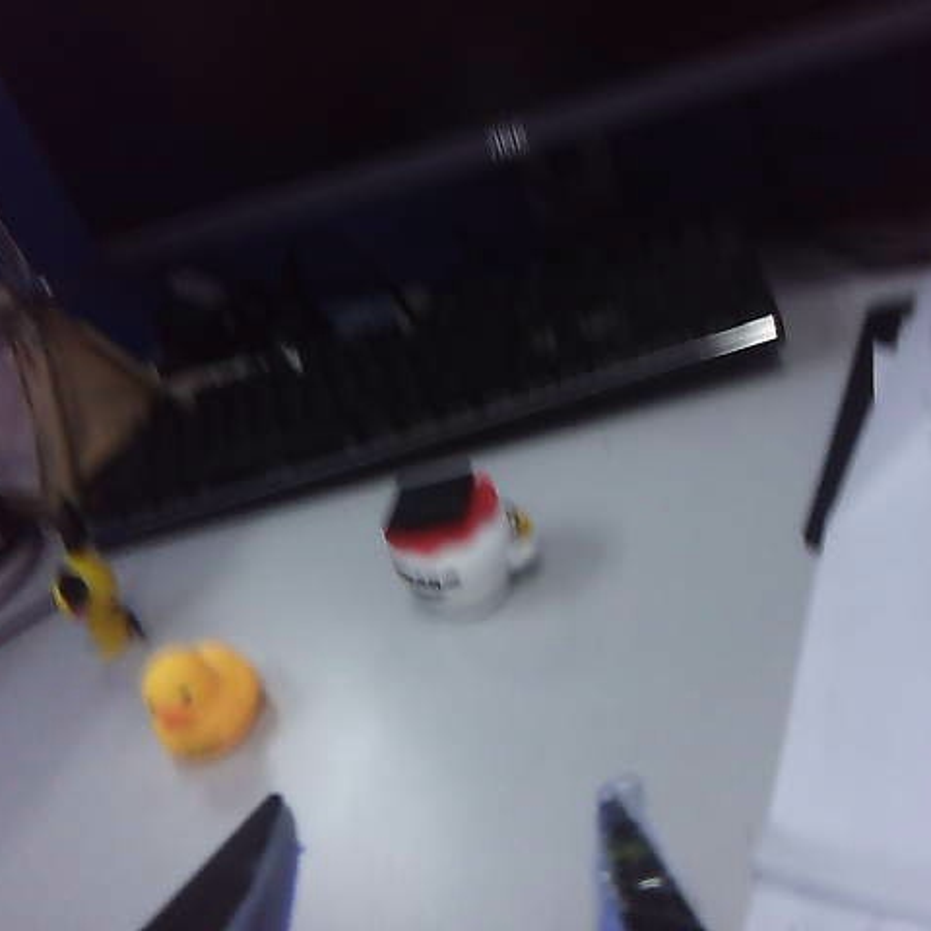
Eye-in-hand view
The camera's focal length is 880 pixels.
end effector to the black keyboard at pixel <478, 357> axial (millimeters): 412
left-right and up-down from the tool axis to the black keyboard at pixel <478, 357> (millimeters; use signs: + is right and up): -27, -137
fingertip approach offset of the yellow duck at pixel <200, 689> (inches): 7.5
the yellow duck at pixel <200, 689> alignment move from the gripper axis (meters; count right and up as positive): -0.125, -0.182
